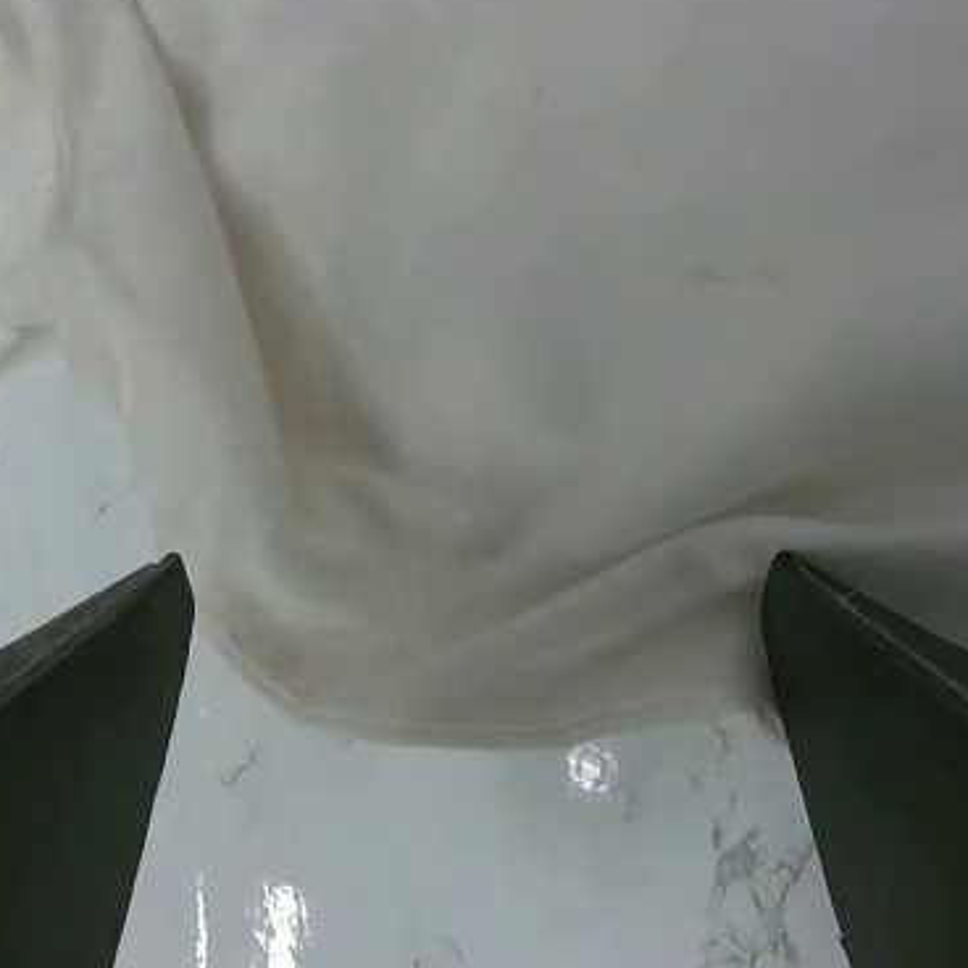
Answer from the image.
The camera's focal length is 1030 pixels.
the cloth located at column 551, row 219 distance from viewpoint	0.164 m.
the cloth lateral position vs fingertips	0.012 m right.
